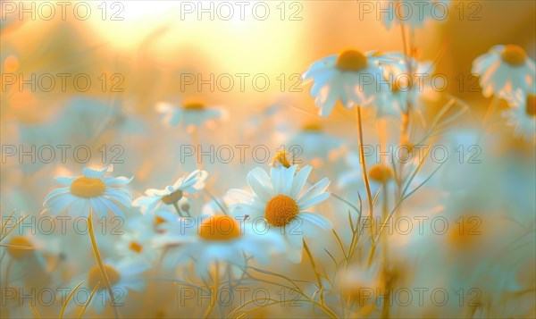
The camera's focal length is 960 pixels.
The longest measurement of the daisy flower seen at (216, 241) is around 37 mm.
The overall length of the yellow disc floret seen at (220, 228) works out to 12 mm.
